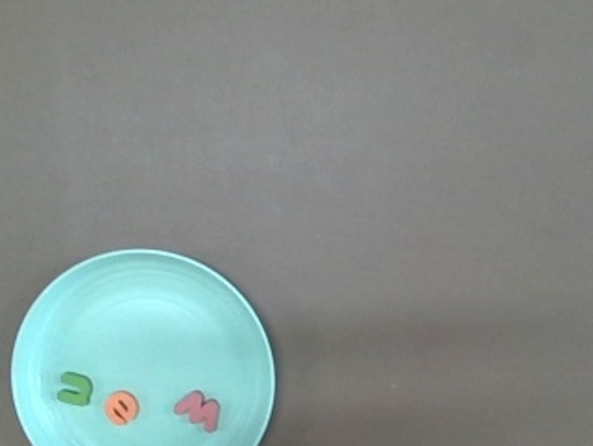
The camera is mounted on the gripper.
[request] how far is it the surface at (x=148, y=65) to the surface at (x=377, y=185)
Give it in millimetres. A rough figure will do.
[reply] That's roughly 194 mm.
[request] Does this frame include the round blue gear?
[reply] No.
[request] Camera-to-green plate seen at (x=143, y=309) range? Give it in millimetres. A rough figure will do.
[reply] 547 mm or so.
